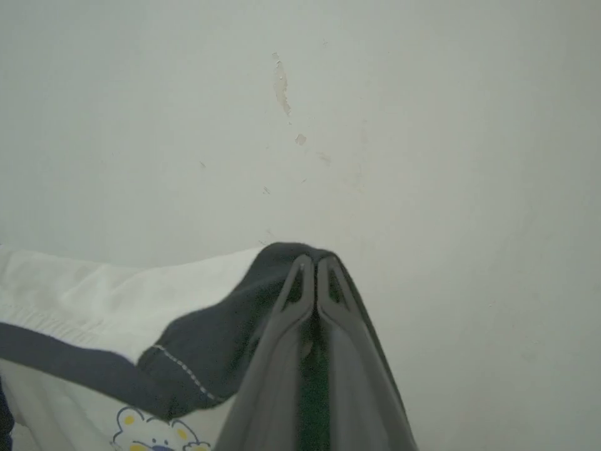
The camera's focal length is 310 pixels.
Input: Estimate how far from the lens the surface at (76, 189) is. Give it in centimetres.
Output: About 61.2 cm.
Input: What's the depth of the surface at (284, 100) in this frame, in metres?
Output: About 0.444 m.
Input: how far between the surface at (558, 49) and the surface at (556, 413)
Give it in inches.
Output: About 20.2 in.
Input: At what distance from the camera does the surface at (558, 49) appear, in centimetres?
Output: About 31.7 cm.
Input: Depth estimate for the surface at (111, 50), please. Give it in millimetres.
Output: About 514 mm.
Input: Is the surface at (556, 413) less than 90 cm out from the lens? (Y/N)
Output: Y.
